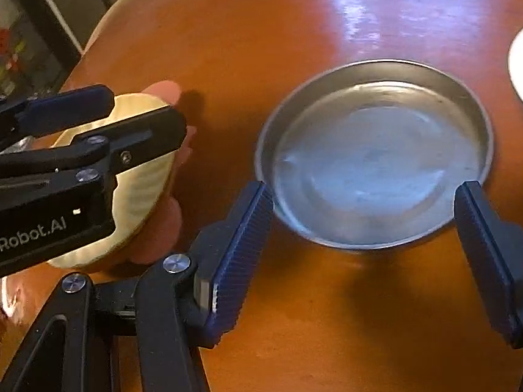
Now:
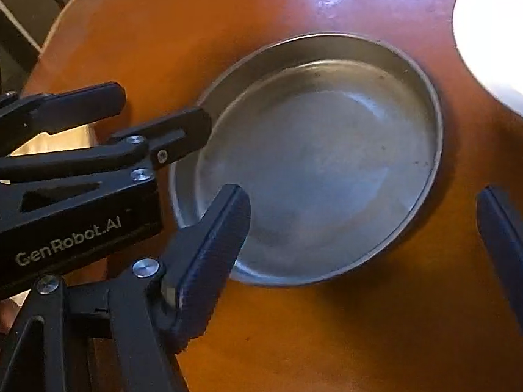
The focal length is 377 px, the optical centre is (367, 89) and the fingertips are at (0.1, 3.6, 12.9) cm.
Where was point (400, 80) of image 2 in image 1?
[456, 104]
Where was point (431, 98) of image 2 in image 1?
[484, 120]
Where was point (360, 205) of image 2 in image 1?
[419, 197]
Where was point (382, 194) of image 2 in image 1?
[437, 190]
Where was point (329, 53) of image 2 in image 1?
[396, 77]
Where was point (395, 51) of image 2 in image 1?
[457, 81]
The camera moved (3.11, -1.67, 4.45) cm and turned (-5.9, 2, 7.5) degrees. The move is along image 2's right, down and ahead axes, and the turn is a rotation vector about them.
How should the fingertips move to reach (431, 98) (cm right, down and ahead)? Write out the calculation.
Same point in image 1: (484, 120)
Lens distortion: too large to triangulate
Estimated depth ≈ 16.8 cm
Right of the camera = (x - centre x) × depth / focal length = (431 - 367) × 16.8 / 377 = 2.9 cm
Down from the camera = (y - centre y) × depth / focal length = (98 - 89) × 16.8 / 377 = 0.4 cm
From the fingertips = (right, down, depth) - fingertips = (2.9, 0.4, 16.8) - (0.1, 3.6, 12.9) = (2.8, -3.2, 3.9) cm
Between the fingers? no
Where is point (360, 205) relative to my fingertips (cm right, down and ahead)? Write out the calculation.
Same point in image 1: (419, 197)
Lens distortion: small
Without the rotation = (419, 197) rotated by (5.9, -2, -7.5) degrees = (415, 149)
Parallax in y = 149 - 205 = -56 px
Pixels from centre = 149 - 89 = 60 px
Depth = (focal length × move down - pixels from centre × move ahead) / parallax = (377 × (-1.67) - 60 × 4.45) / (-56) = (-629.59 - 267) / (-56) = -896.59 / (-56) = 16.0 cm
Right of the camera ≈ -0.3 cm
Down from the camera ≈ 5.1 cm
From the fingertips = (right, down, depth) - fingertips = (-0.3, 5.1, 16.0) - (0.1, 3.6, 12.9) = (-0.4, 1.5, 3.1) cm
Between the fingers? no
